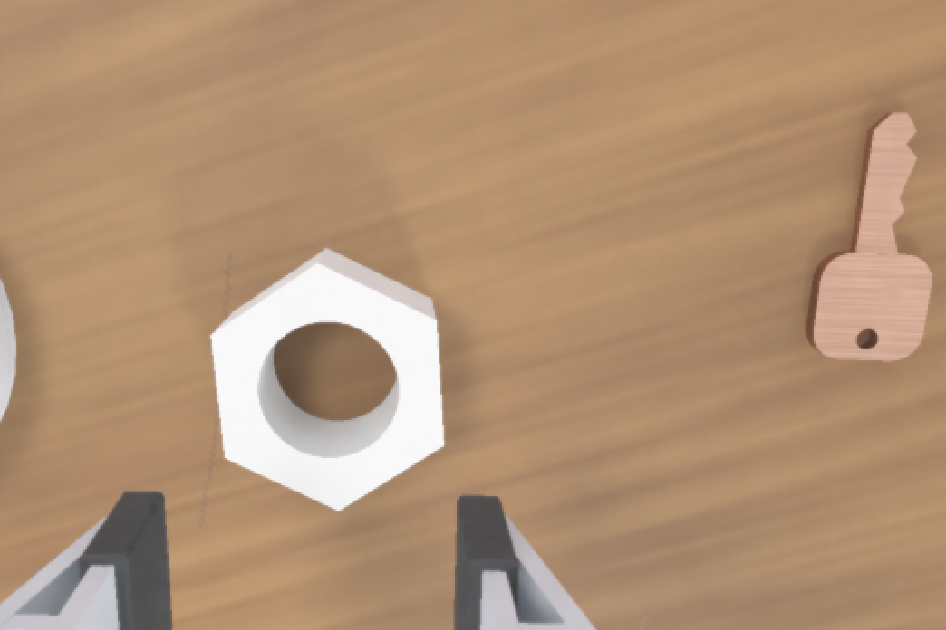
**In this picture, the key is left of the gripper or right?**
right

**In this picture, the spot at (916, 563) is left of the gripper or right?**
right

**what's the forward distance to the nut from the fingertips along the gripper's pointing direction
Give it in inches. Just the number.**
1.8

**Please find the distance between the spot at (330, 131) and the gripper's fingertips. Give it in inches. Just the number.**
3.2

